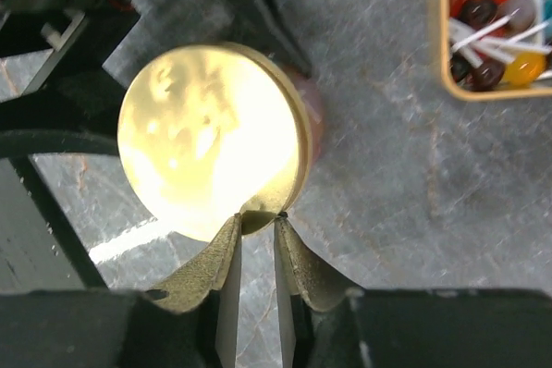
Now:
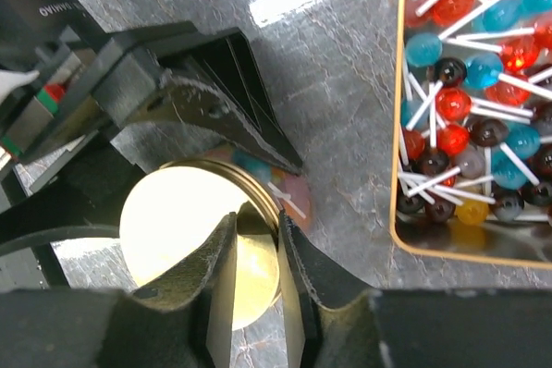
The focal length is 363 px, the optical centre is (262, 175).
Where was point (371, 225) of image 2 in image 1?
[408, 113]
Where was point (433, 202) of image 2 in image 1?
[479, 65]
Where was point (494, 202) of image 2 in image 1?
[551, 50]
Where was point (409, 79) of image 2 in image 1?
out of view
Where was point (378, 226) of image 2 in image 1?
[416, 113]
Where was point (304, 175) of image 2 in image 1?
[328, 70]
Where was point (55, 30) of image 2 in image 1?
out of view
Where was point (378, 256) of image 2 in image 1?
[419, 148]
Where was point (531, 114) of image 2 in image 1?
out of view
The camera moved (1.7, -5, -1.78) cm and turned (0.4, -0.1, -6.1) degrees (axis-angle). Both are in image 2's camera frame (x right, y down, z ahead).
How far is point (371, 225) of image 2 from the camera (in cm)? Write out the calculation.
Same point in image 1: (408, 113)
Lens distortion: small
Corrected for the turn = (408, 113) rotated by (-0.4, 0.1, 6.1) degrees = (414, 131)
Disparity in y = 131 - 225 = -94 px
Pixels from centre = 131 - 175 = -44 px
Depth = (focal length · move down - pixels from centre · move ahead) / disparity = (363 · (-5) - (-44) · (-1.78)) / (-94) = (-1815 - 78.32) / (-94) = -1893.32 / (-94) = 20.1 cm
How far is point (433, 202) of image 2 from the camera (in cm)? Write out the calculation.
Same point in image 1: (479, 65)
Lens distortion: small
Corrected for the turn = (479, 65) rotated by (-0.4, 0.1, 6.1) degrees = (490, 91)
Disparity in y = 91 - 202 = -111 px
Pixels from centre = 91 - 175 = -84 px
Depth = (focal length · move down - pixels from centre · move ahead) / disparity = (363 · (-5) - (-84) · (-1.78)) / (-111) = (-1815 - 149.52) / (-111) = -1964.52 / (-111) = 17.7 cm
